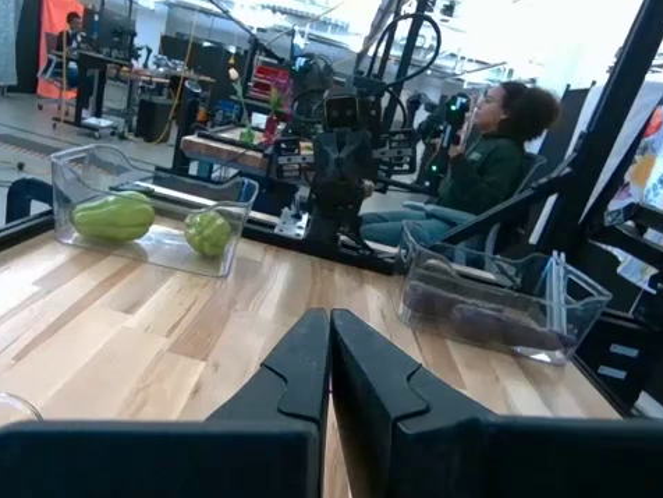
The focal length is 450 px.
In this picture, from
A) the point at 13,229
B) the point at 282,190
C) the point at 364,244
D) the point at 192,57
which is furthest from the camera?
the point at 192,57

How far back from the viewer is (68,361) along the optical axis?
1.147ft

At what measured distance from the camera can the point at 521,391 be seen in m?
0.519

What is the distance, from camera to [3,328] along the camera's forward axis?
36.4cm

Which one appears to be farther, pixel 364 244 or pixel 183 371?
pixel 364 244

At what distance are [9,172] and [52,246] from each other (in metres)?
3.774

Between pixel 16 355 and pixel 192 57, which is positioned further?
pixel 192 57

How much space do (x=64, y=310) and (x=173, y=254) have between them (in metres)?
0.205

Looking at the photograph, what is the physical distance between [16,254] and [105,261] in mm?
97

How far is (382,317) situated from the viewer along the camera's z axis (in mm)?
606

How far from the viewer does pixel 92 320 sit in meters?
0.413

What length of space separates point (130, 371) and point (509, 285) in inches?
23.82

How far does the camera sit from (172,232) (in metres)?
0.686

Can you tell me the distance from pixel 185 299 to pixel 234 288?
7.7 centimetres

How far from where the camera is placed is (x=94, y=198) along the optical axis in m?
0.586

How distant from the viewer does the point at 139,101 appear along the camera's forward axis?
494.9 cm

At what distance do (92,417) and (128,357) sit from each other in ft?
0.254

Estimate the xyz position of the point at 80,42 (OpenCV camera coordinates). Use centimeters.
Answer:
(-264.8, -217.2, 451.2)

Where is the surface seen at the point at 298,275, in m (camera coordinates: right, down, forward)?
(-0.050, 0.039, 0.666)

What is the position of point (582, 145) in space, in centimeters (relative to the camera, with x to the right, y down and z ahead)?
(37.4, -15.4, 70.8)

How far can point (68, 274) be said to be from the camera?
481 mm

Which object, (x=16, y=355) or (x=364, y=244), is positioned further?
(x=364, y=244)

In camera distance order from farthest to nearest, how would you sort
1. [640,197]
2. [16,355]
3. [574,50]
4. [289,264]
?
[574,50] → [640,197] → [289,264] → [16,355]
